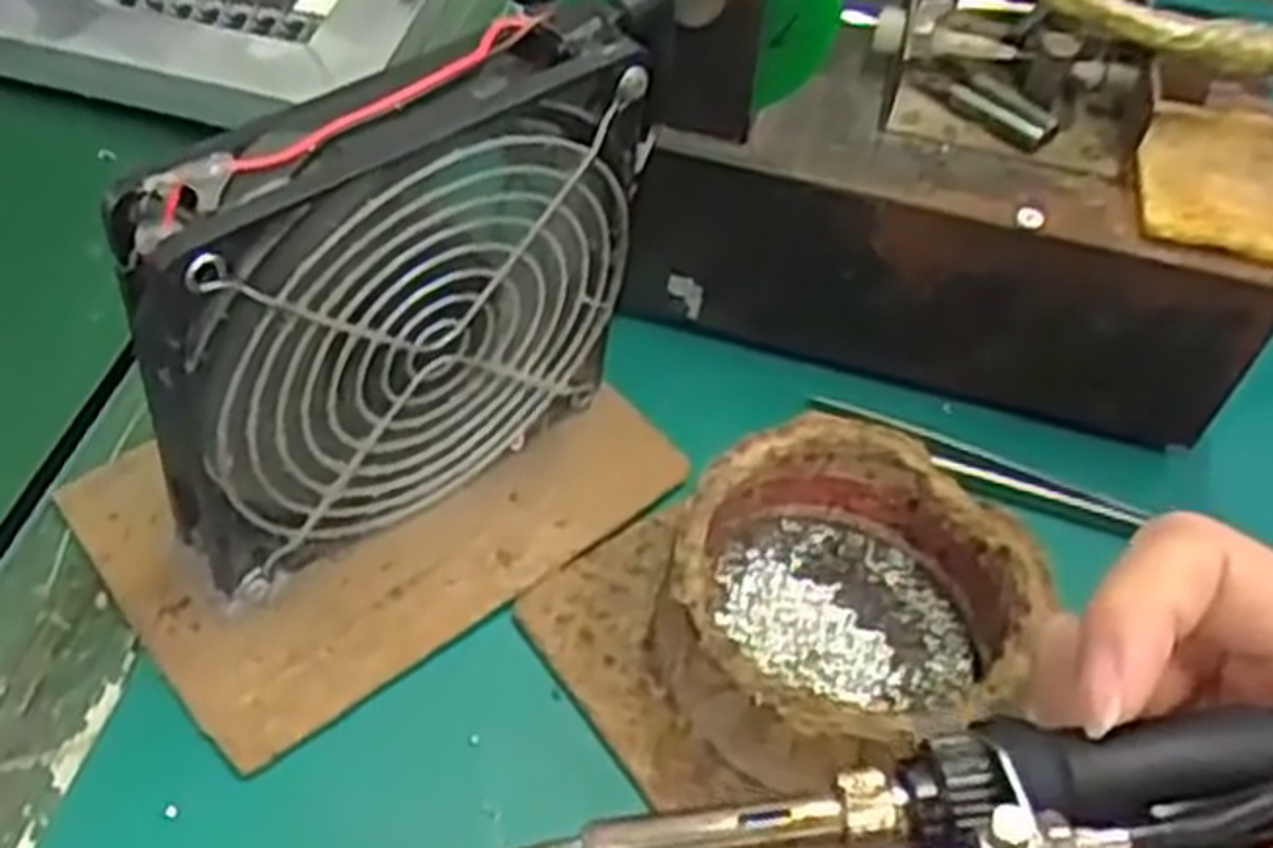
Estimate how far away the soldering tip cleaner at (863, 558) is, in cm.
30.7
